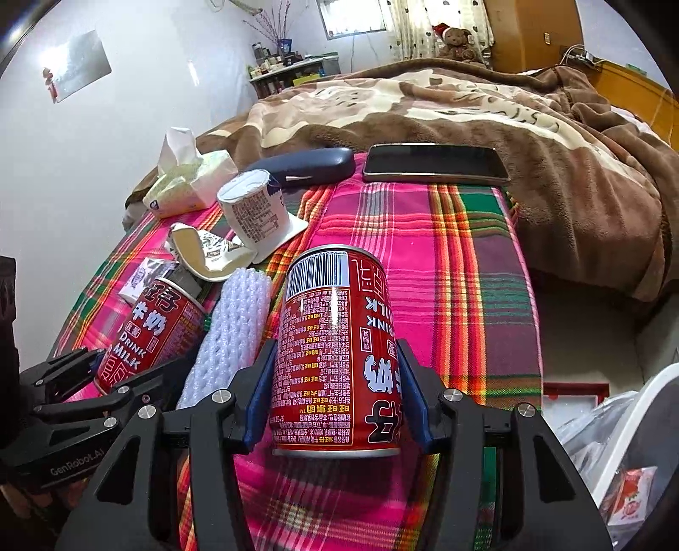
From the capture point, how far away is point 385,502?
3.35 inches

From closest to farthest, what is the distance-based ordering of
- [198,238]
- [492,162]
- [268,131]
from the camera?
[198,238]
[492,162]
[268,131]

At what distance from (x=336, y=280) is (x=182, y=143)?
0.329m

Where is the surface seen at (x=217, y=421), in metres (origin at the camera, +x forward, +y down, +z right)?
(0.064, 0.042, -0.034)

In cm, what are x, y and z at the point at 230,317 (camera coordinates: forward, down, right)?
(14.4, 2.1, -5.9)

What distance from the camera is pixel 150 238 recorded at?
0.321 metres

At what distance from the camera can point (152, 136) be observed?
1.095 metres

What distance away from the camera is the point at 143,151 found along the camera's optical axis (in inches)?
42.17

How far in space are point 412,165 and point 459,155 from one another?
0.061m

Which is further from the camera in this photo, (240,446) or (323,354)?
(323,354)

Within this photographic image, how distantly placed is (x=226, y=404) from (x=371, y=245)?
15.1cm

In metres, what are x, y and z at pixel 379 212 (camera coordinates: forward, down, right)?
(0.217, -0.059, 0.040)

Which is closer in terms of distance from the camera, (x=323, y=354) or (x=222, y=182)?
(x=323, y=354)

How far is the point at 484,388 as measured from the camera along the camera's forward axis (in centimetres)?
10.8

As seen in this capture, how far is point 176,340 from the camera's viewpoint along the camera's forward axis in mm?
131

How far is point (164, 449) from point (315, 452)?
0.049 meters

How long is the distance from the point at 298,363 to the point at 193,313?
9.2cm

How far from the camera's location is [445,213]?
196 millimetres

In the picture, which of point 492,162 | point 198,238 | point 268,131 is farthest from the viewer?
point 268,131

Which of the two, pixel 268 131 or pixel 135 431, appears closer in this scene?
pixel 135 431

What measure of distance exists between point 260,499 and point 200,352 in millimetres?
87

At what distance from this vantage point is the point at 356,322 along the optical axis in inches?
3.70

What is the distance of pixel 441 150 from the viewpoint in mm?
251
